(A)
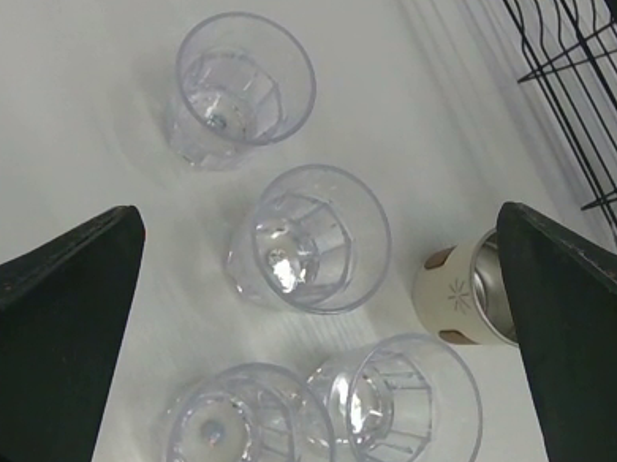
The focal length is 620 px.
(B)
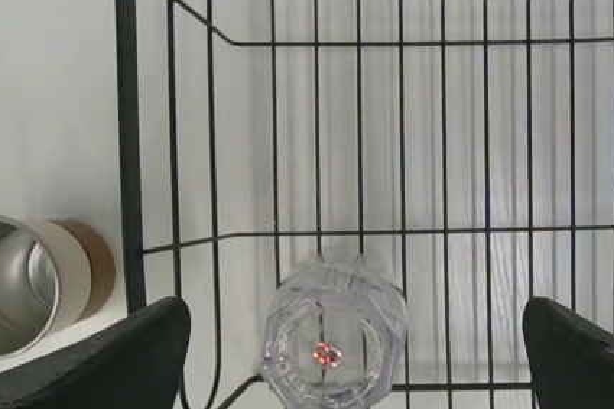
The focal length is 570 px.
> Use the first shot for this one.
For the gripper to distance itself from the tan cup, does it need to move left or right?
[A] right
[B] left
[B]
